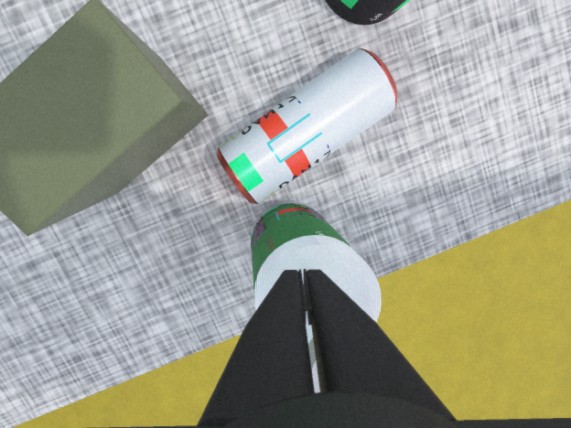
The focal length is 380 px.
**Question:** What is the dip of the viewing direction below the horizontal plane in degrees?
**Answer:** 77 degrees

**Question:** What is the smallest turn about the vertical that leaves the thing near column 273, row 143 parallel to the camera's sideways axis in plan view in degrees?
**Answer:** 34 degrees

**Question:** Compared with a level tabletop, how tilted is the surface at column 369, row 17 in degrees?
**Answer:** 90 degrees

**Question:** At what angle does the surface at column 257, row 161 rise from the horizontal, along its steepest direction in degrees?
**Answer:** 6 degrees

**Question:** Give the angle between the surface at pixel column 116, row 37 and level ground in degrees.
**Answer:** 0 degrees

